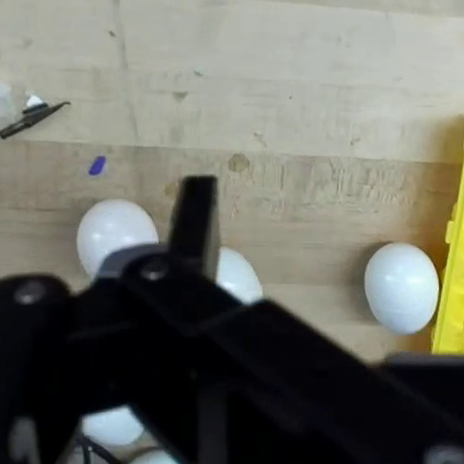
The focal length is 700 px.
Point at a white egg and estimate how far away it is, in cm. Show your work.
Location: (399, 276)
Edges: (401, 242), (401, 333)
Apparent size = 333 - 242 = 91 px
Physical size ≈ 5.6 cm
Depth = focal length · physical size / apparent size = 700 · 5.6 / 91 = 43.1 cm
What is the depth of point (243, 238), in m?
0.44
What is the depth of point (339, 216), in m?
0.44
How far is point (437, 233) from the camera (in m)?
0.45
